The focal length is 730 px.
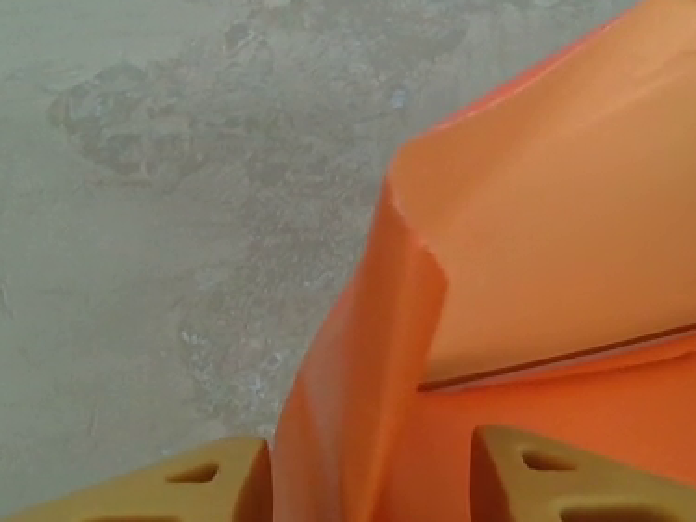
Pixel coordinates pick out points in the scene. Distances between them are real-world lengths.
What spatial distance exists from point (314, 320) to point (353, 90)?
0.15m

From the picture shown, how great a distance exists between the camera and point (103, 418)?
26.5 centimetres

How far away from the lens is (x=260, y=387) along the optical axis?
0.28 m

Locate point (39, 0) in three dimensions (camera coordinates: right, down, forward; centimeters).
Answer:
(-16.9, -14.2, 38.6)

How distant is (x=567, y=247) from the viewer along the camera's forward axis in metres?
0.12

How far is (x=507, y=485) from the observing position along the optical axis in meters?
0.08

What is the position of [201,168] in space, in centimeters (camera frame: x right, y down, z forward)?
(-6.9, -4.4, 33.9)

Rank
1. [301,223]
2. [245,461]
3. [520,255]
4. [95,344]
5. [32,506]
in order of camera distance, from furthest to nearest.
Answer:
1. [301,223]
2. [95,344]
3. [32,506]
4. [520,255]
5. [245,461]

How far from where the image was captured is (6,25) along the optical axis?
1.216 ft

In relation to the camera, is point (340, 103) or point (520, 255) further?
point (340, 103)

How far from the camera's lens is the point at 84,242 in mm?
305

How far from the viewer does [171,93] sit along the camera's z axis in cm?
36.3

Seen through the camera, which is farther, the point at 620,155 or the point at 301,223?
the point at 301,223

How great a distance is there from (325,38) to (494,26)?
0.11 m

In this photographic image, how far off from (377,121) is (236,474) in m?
0.31

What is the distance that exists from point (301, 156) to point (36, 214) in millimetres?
123

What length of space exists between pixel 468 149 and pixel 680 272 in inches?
2.35

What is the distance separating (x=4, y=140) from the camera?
12.89 inches

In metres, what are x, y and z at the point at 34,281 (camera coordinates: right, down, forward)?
(-0.125, 0.008, 0.291)

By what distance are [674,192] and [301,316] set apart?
0.670ft

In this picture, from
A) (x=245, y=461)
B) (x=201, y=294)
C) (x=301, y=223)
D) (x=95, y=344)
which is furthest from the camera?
(x=301, y=223)

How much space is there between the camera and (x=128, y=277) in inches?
11.78

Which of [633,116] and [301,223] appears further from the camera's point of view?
[301,223]
